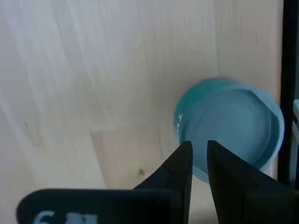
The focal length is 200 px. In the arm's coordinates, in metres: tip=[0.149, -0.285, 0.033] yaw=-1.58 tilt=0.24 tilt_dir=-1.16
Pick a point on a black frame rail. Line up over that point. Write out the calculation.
Black frame rail: at (289, 93)
Where the gripper would land: (188, 136)
Offset right in the picture ≈ 0.084 m
Offset up in the picture ≈ 0.023 m
Picture right, in the arm's axes = (cos(yaw), sin(yaw)) = (cos(-1.58), sin(-1.58)) = (-0.009, -1.000)
Picture up, in the arm's axes = (-sin(yaw), cos(yaw)) = (1.000, -0.009)
Move = offset right · picture right + offset up · picture up = 0.084 · (-0.009, -1.000) + 0.023 · (1.000, -0.009) = (0.022, -0.084) m
New position = tip + move = (0.149, -0.285) + (0.022, -0.084) = (0.171, -0.369) m
Distance to move = √(0.022² + (-0.084)²) = 0.087 m
Lined up already (within 0.02 m)? 0.087 ≥ 0.02, so no
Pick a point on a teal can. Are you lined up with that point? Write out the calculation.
Teal can: at (230, 127)
Where the gripper would land: (188, 136)
Offset right in the picture ≈ 0.030 m
Offset up in the picture ≈ 0.003 m
Picture right, in the arm's axes = (cos(yaw), sin(yaw)) = (cos(-1.58), sin(-1.58)) = (-0.009, -1.000)
Picture up, in the arm's axes = (-sin(yaw), cos(yaw)) = (1.000, -0.009)
Move = offset right · picture right + offset up · picture up = 0.030 · (-0.009, -1.000) + 0.003 · (1.000, -0.009) = (0.003, -0.030) m
New position = tip + move = (0.149, -0.285) + (0.003, -0.030) = (0.152, -0.315) m
Distance to move = √(0.003² + (-0.030)²) = 0.030 m
Lined up (within 0.02 m)? 0.030 ≥ 0.02, so no
